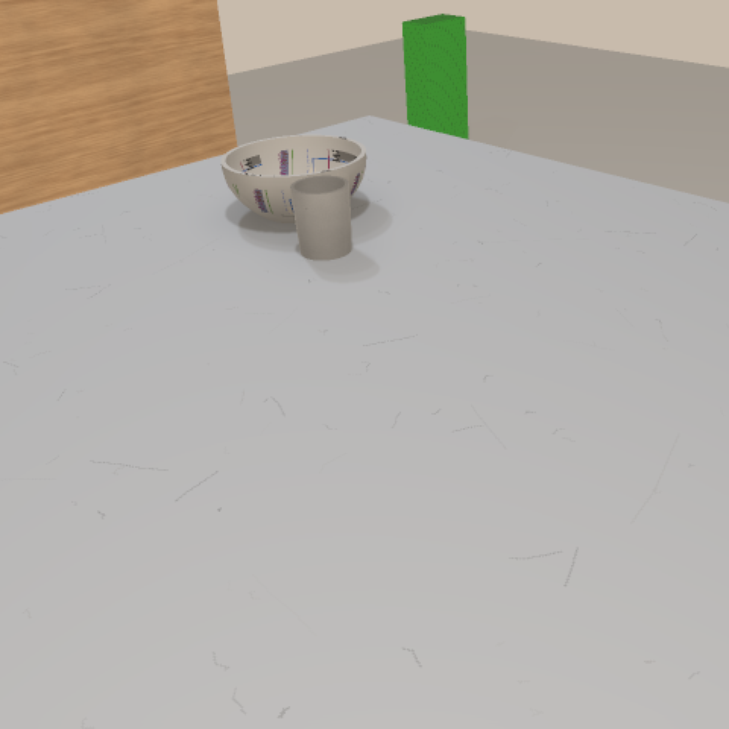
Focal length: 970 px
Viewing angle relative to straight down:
62°
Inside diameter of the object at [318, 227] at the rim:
32 millimetres
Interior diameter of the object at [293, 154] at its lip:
95 millimetres
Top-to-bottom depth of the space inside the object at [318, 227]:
42 millimetres
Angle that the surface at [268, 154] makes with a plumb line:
11°
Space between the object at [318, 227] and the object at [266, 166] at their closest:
15 millimetres
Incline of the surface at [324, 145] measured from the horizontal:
82°
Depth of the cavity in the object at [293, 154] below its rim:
40 millimetres
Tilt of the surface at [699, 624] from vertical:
90°
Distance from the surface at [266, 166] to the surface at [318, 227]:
143 millimetres
